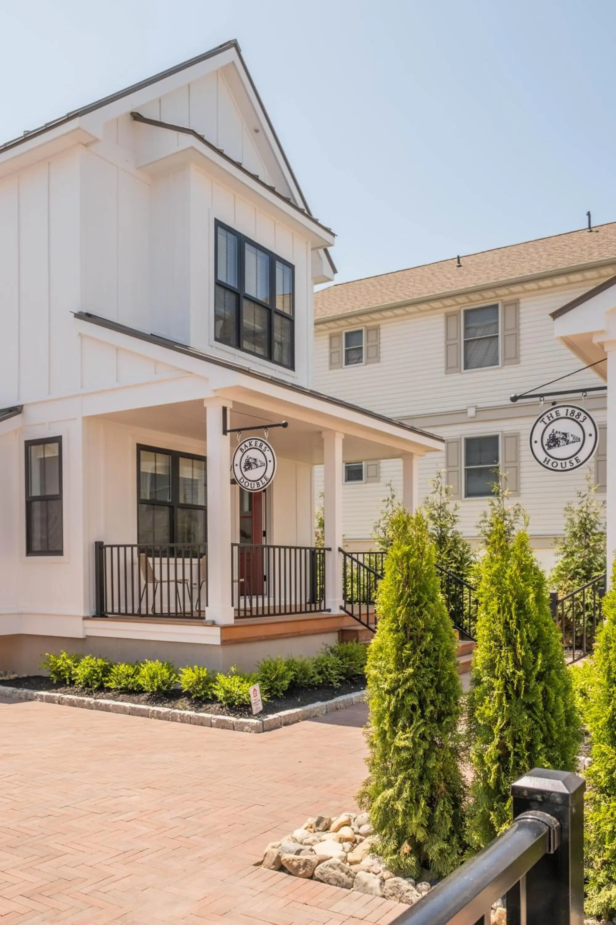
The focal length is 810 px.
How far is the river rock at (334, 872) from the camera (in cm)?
468.0
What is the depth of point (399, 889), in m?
4.496
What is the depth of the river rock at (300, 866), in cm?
476.2
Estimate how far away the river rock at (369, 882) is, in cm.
460.9
